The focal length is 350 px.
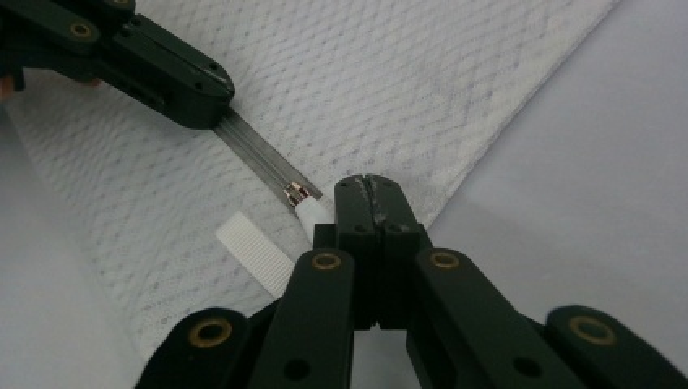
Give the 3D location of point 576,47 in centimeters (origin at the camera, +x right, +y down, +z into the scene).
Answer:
(7.8, -4.9, 11.7)

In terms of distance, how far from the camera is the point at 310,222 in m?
0.10

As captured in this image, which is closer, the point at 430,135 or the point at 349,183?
the point at 349,183

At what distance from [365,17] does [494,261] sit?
0.11m

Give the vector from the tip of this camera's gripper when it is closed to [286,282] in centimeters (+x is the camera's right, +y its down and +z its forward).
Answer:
(-2.7, 2.2, 0.3)

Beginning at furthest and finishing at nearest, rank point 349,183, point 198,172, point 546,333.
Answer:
point 198,172, point 349,183, point 546,333

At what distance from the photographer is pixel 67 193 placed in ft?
0.53

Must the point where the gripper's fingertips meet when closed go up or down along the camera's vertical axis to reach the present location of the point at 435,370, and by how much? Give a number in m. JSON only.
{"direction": "down", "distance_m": 0.025}

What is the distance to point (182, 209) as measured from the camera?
0.14m

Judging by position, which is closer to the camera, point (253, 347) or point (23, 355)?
point (253, 347)

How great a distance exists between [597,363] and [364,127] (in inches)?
3.83

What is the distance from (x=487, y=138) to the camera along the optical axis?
114mm

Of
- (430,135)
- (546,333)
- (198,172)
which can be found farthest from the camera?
(198,172)

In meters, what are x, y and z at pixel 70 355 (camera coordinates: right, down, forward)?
(-0.102, 0.060, 0.131)

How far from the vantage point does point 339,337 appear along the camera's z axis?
0.167 ft

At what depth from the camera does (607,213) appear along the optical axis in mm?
97

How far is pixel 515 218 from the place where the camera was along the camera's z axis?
0.340 feet

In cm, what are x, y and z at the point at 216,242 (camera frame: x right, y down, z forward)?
(-4.6, 1.8, 12.8)

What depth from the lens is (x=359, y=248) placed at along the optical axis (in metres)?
0.07

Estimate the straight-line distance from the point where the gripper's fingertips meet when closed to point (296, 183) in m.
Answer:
0.03

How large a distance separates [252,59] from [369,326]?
0.13 metres

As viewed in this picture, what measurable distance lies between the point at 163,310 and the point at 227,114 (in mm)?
80

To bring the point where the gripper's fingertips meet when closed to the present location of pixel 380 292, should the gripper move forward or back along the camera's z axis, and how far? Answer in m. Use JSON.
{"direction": "back", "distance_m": 0.036}

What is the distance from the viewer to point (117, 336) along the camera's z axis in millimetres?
128

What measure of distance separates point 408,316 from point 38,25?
0.447 feet

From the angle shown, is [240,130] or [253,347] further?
[240,130]

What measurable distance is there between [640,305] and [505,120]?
2.44 inches
